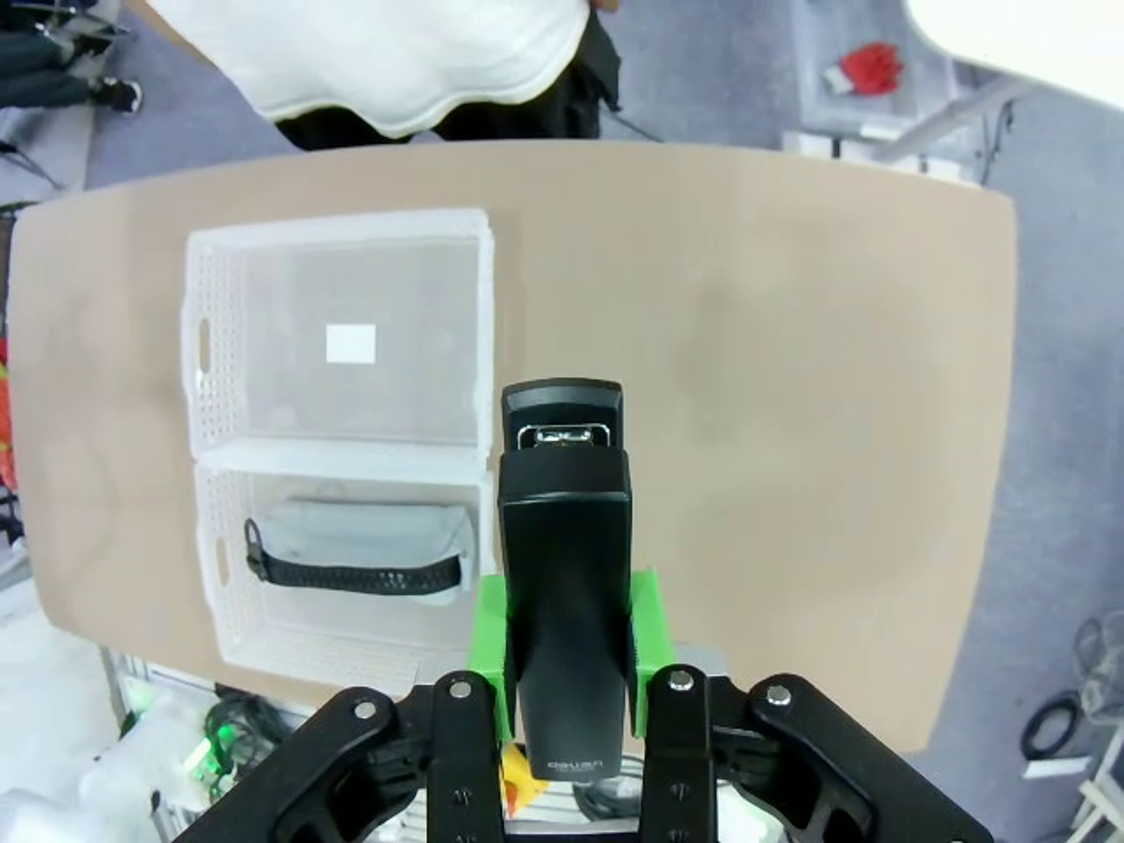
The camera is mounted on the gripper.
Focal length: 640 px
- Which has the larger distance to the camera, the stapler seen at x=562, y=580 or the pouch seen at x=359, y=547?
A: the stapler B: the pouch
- B
